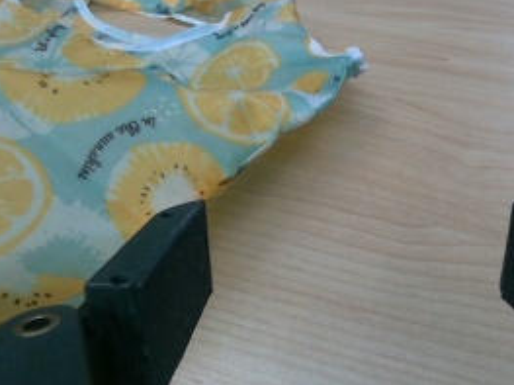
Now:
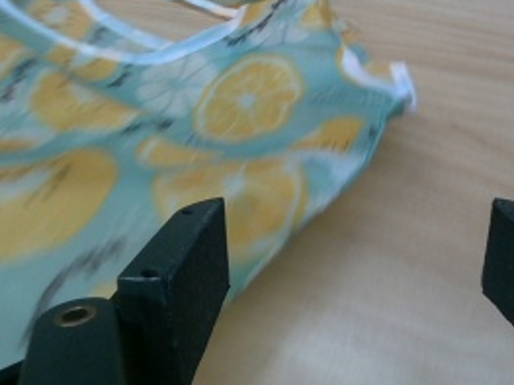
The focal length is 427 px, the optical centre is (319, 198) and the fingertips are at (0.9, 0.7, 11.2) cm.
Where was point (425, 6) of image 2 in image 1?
[370, 25]
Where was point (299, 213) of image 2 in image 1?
[284, 123]
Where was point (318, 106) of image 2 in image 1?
[293, 69]
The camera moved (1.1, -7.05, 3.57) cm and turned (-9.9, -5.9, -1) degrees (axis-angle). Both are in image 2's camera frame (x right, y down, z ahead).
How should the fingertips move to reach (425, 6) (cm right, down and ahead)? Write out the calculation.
Same point in image 1: (370, 25)
Lens distortion: small
Corrected for the turn = (370, 25) rotated by (9.9, 5.9, 1) degrees = (426, -71)
Shift in y = -71 - 6 = -77 px
Pixels from centre = -71 - 198 = -269 px
Depth = (focal length · move down - pixels from centre · move ahead) / shift = (427 · (-7.05) - (-269) · 3.57) / (-77) = (-3010.35 - (-960.33)) / (-77) = -2050.02 / (-77) = 26.6 cm
Right of the camera = (x - centre x) · depth / focal length = (425 - 319) · 26.6 / 427 = 6.6 cm
Down from the camera = (y - centre y) · depth / focal length = (6 - 198) · 26.6 / 427 = -12.0 cm
Offset = (right, down, depth) - fingertips = (6.6, -12.0, 26.6) - (0.9, 0.7, 11.2) = (5.7, -12.7, 15.4) cm
Would closing now pinch that exact spot? no
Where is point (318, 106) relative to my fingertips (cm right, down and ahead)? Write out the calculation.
Same point in image 1: (293, 69)
Lens distortion: small
Corrected for the turn = (293, 69) rotated by (9.9, 5.9, 1) degrees = (340, -17)
Shift in y = -17 - 106 = -123 px
Pixels from centre = -17 - 198 = -215 px
Depth = (focal length · move down - pixels from centre · move ahead) / shift = (427 · (-7.05) - (-215) · 3.57) / (-123) = (-3010.35 - (-767.55)) / (-123) = -2242.8 / (-123) = 18.2 cm
Right of the camera = (x - centre x) · depth / focal length = (318 - 319) · 18.2 / 427 = 0.0 cm
Down from the camera = (y - centre y) · depth / focal length = (106 - 198) · 18.2 / 427 = -3.9 cm
Offset = (right, down, depth) - fingertips = (0.0, -3.9, 18.2) - (0.9, 0.7, 11.2) = (-0.9, -4.6, 7.0) cm
Would closing now pinch that exact spot? no
